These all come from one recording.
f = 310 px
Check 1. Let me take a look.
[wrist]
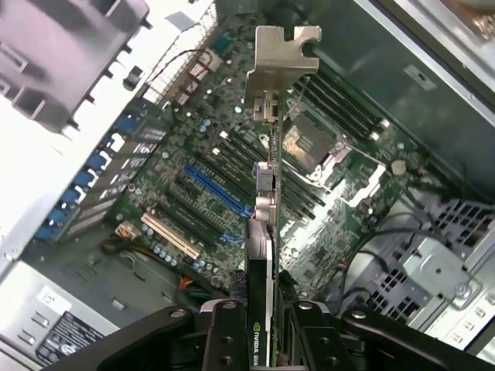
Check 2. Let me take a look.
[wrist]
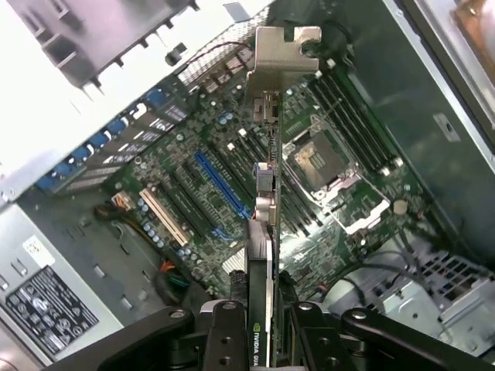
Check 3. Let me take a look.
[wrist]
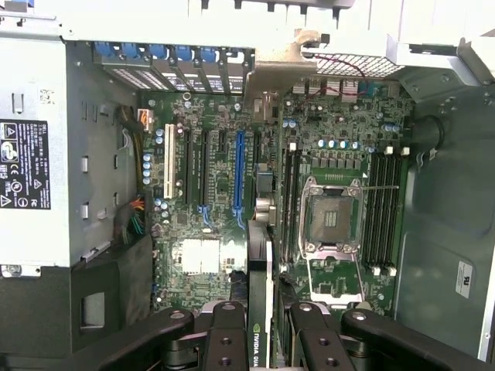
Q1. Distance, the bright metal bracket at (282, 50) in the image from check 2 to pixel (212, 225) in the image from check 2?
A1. ~29.6 cm

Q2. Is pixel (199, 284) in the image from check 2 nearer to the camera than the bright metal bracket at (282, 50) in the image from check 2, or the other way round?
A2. Should be the bright metal bracket at (282, 50) in the image from check 2.

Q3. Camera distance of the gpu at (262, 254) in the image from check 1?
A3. 13.9 cm from the camera.

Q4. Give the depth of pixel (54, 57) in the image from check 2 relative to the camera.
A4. Depth: 34.8 cm.

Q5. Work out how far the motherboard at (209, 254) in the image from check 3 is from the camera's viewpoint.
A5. Roughly 37.3 cm from the viewpoint.

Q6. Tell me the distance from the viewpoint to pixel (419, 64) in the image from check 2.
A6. The depth is 24.1 cm.

